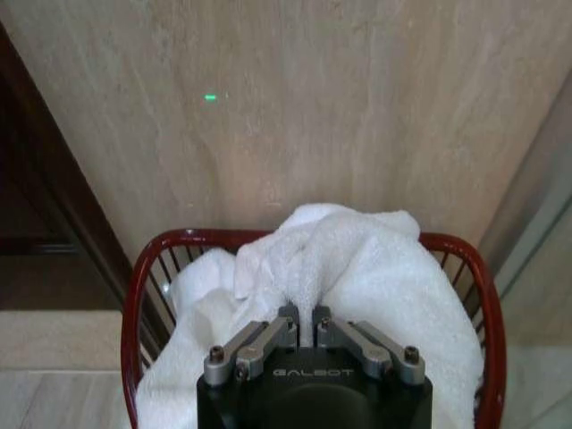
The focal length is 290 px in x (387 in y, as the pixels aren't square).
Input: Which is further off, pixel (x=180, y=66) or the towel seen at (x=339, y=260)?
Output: Looks like pixel (x=180, y=66).
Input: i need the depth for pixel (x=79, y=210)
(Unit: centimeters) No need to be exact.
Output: I'd say 35 cm.
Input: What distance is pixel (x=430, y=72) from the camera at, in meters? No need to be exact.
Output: Approximately 0.27 m.
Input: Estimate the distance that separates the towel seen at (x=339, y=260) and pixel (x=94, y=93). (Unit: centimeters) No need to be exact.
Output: Around 27 cm.
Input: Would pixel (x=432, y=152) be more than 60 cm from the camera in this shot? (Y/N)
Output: N
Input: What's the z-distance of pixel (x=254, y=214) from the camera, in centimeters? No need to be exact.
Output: 37 cm or so.
